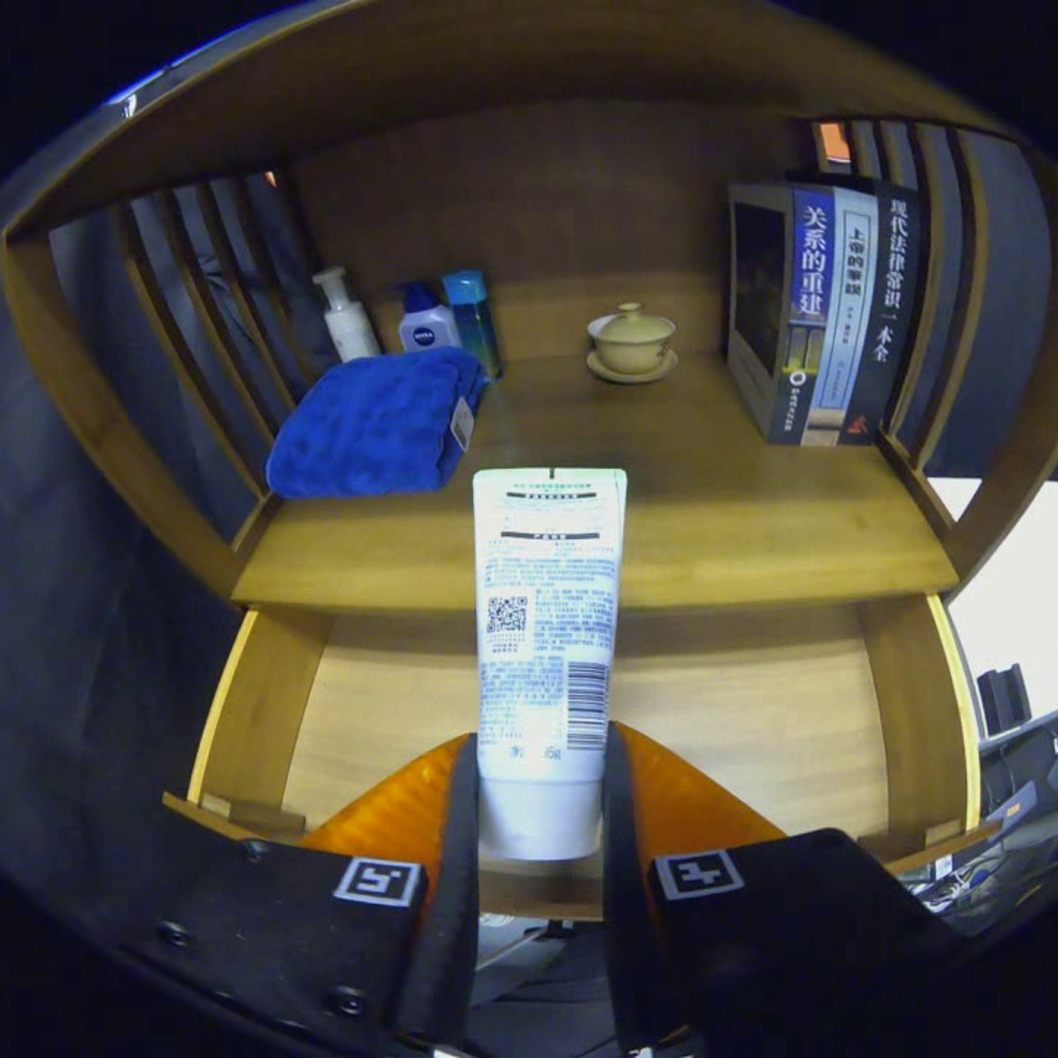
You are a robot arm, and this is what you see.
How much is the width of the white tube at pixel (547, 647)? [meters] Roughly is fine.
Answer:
Looks like 0.03m.
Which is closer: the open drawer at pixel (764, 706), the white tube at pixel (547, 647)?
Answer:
The closer one is the white tube.
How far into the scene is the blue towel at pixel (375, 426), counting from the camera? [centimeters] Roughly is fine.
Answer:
Roughly 35cm.
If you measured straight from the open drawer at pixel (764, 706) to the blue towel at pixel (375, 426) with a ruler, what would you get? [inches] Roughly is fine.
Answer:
Around 15in, point to point.
